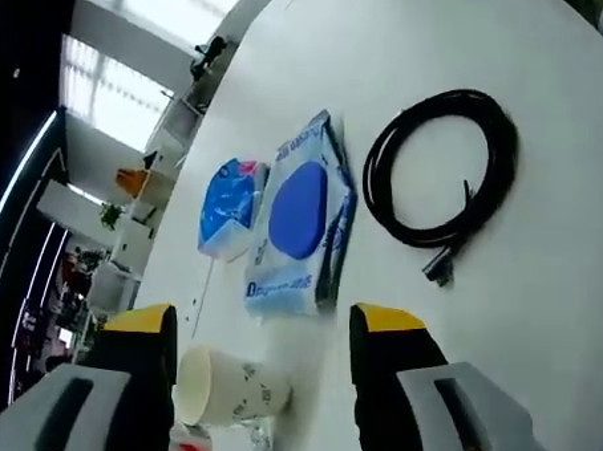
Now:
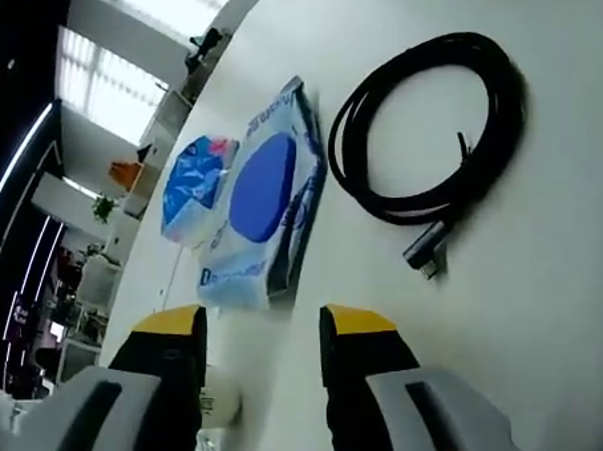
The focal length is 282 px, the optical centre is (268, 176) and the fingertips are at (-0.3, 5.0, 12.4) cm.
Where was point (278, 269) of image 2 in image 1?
[322, 283]
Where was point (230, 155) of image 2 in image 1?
[261, 178]
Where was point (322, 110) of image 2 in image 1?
[347, 143]
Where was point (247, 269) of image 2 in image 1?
[294, 283]
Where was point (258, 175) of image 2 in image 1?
[293, 200]
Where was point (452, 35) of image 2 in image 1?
[460, 89]
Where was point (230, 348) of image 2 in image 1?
[277, 350]
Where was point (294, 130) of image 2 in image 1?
[324, 161]
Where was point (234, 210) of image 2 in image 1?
[273, 230]
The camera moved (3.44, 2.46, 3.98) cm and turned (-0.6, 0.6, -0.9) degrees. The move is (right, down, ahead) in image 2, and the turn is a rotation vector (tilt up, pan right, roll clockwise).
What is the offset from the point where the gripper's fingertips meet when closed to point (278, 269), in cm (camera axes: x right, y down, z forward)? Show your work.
Same point in image 1: (322, 283)
Lens distortion: too large to triangulate
Depth by eye ≈ 18.4 cm
Right of the camera ≈ 0.7 cm
Down from the camera ≈ 6.3 cm
Offset = (right, down, depth) − fingertips = (0.7, 6.3, 18.4) − (-0.3, 5.0, 12.4) = (1.0, 1.3, 6.0) cm
Between the fingers? no
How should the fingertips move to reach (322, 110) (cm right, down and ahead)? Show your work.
Same point in image 1: (347, 143)
Lens distortion: small
Without the rotation = (347, 143) rotated by (0.6, -0.6, 0.9) degrees = (344, 141)
Parallax in y = 141 − 110 = 31 px
Pixels from centre = 141 − 176 = -35 px
Depth = (focal length × move down − pixels from centre × move ahead) ÷ parallax = (282 × 2.46 − (-35) × 3.98) ÷ 31 = (693.72 − (-139.3)) ÷ 31 = 833.02 ÷ 31 = 26.9 cm
Right of the camera ≈ 5.2 cm
Down from the camera ≈ -6.5 cm
Offset = (right, down, depth) − fingertips = (5.2, -6.5, 26.9) − (-0.3, 5.0, 12.4) = (5.5, -11.5, 14.5) cm
Between the fingers? no
